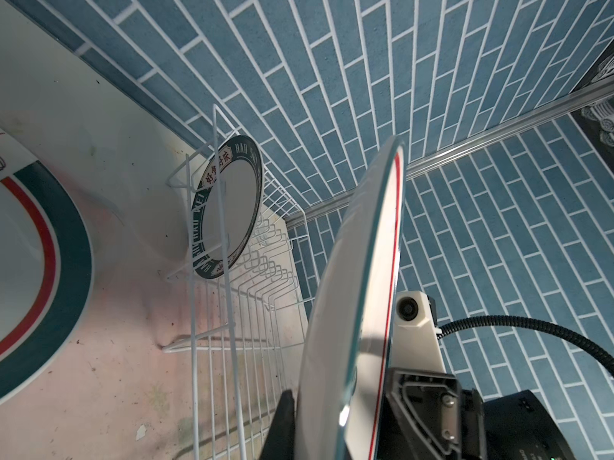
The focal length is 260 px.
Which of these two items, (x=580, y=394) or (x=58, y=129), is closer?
(x=58, y=129)

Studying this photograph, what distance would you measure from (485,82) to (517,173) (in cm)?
28.1

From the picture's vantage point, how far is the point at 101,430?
20.5 cm

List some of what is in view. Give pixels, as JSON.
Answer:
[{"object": "rack", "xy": [223, 318]}]

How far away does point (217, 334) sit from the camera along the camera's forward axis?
0.37 meters

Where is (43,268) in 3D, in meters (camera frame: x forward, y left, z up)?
(0.194, 0.204, -0.028)

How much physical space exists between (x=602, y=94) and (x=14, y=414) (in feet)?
3.89

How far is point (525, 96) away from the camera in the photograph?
2.241 feet

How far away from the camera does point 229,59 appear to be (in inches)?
15.95

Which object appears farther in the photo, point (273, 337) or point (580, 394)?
point (580, 394)

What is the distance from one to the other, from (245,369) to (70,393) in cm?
23.5

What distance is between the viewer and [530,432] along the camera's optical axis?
19.3 cm

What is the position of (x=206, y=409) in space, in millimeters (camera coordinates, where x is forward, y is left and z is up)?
(309, 128, -213)

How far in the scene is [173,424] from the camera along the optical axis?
263mm

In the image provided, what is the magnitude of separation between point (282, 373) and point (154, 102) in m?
0.51

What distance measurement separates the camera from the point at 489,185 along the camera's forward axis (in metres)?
0.75

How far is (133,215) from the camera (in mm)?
316
